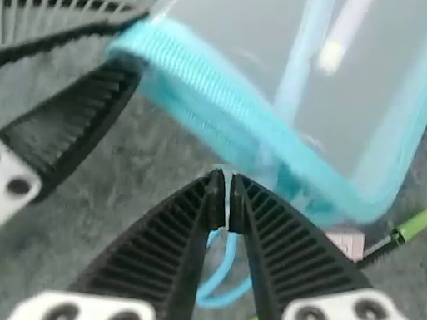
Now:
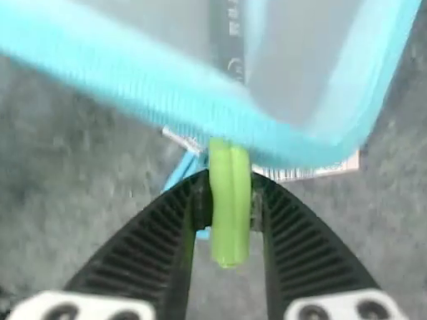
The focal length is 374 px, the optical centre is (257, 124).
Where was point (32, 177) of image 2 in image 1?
[41, 224]
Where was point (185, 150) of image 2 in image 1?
hidden
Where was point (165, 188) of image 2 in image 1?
hidden
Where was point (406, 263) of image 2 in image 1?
out of view
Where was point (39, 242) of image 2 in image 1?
[18, 300]
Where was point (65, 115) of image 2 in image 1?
[100, 166]
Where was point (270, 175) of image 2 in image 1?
hidden
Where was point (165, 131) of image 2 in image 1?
hidden
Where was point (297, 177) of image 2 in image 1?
hidden
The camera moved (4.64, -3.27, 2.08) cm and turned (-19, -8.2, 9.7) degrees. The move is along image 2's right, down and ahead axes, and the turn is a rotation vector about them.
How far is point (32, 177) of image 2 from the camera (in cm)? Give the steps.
In image 1: (41, 224)
Lens distortion: small
Without the rotation = (41, 224) rotated by (19, 8.2, -9.7) degrees = (122, 123)
Disparity in x = 122 − 32 = 90 px
Pixels from centre = 122 − 257 = -135 px
Depth = (focal length × move right − pixels from centre × move ahead) ÷ disparity = (374 × 4.64 − (-135) × 2.08) ÷ 90 = (1735.36 − (-280.8)) ÷ 90 = 2016.16 ÷ 90 = 22.4 cm
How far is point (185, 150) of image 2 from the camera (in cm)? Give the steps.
In image 1: hidden, so can't triangulate
Depth by eye ≈ 21.8 cm
